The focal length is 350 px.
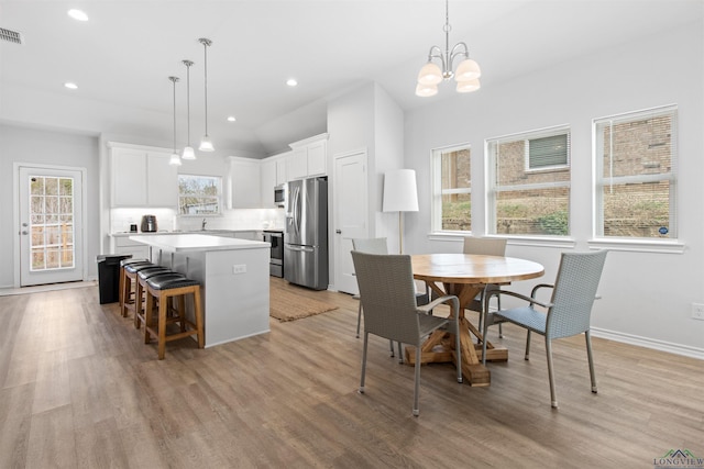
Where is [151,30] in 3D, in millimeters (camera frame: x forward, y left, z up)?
(3475, 2005, 2043)

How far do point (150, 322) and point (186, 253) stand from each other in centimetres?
72

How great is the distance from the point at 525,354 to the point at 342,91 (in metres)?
4.11

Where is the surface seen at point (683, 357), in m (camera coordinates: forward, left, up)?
(2.79, -2.66, -0.99)

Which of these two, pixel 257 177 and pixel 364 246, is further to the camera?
pixel 257 177

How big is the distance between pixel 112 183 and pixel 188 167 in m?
1.41

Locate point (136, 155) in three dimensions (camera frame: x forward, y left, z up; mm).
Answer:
(6082, 3759, 1385)

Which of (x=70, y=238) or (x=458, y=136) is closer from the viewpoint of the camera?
(x=458, y=136)

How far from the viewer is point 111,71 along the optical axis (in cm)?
445

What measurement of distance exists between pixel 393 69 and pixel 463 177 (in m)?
1.62

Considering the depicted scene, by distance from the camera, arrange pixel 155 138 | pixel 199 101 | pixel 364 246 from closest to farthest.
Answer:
pixel 364 246
pixel 199 101
pixel 155 138

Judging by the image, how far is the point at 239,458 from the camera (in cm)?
165

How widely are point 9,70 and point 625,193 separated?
7.18 m

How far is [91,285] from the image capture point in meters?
5.89

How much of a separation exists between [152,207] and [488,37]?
19.3 ft

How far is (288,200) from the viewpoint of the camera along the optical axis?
591 centimetres

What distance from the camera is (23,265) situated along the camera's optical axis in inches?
223

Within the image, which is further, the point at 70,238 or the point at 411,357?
the point at 70,238

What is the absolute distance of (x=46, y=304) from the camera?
4.57m

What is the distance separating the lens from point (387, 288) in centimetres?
206

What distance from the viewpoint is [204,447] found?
5.66 ft

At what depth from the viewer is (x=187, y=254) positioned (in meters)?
3.50

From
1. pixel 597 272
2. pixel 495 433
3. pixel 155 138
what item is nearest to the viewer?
pixel 495 433
